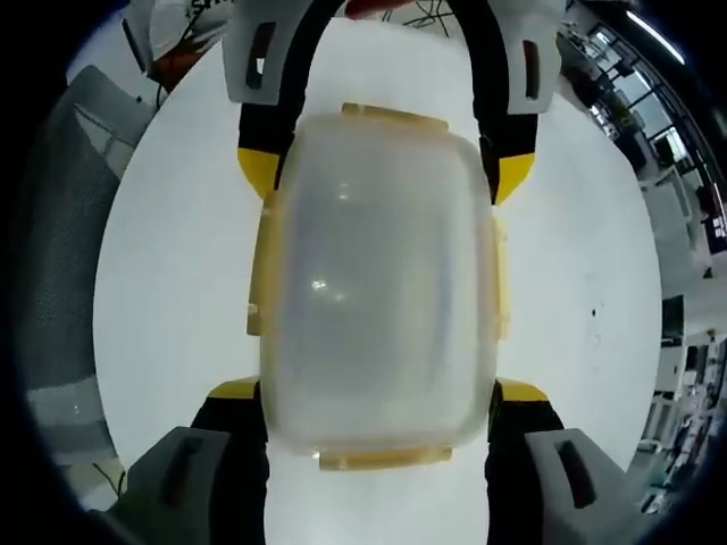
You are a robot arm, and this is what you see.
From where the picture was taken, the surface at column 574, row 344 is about 19.8cm away.
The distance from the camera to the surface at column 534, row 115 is 6.6cm.
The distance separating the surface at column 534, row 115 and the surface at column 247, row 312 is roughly 20.2cm.
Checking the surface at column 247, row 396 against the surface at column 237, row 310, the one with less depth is the surface at column 247, row 396.
